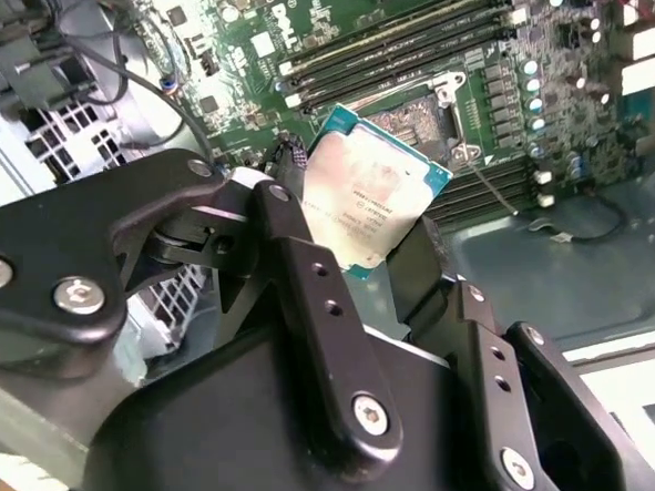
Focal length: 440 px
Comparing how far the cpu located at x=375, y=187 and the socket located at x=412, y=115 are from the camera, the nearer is the cpu.
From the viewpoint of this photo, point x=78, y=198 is 8 cm away.
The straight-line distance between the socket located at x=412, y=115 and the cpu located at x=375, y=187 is 18 cm.
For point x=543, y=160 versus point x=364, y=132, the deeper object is point x=543, y=160.
